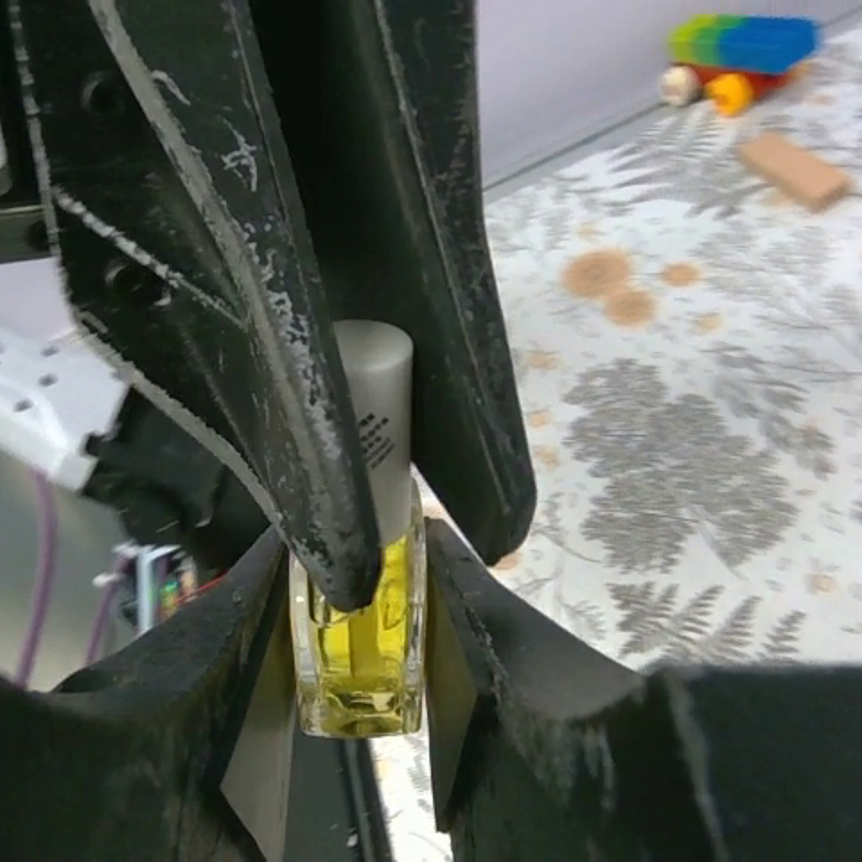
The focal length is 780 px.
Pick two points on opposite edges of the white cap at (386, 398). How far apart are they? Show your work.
Physical size ≈ 2.8 cm
Edge pixels: (370, 322), (411, 508)
Apparent size = sqrt((411 - 370)^2 + (508 - 322)^2) = 190 px
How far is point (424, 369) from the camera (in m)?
0.103
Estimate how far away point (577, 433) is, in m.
0.470
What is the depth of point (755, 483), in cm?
40.8
